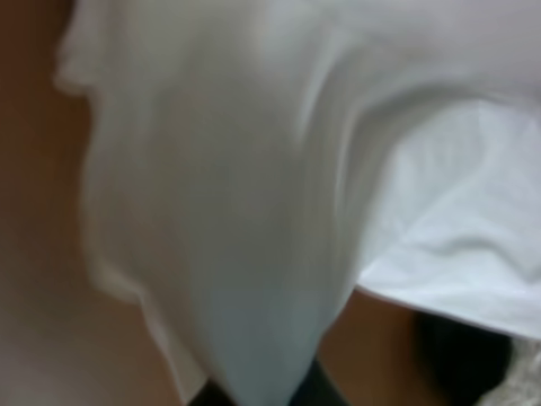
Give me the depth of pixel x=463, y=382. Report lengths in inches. 23.2 in
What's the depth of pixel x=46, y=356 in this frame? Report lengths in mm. 292 mm
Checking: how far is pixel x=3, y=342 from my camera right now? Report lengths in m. 0.275 m
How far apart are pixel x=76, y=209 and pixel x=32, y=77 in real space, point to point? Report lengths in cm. 10.8 cm
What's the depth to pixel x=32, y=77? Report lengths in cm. 28.0 cm
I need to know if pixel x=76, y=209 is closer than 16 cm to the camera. no
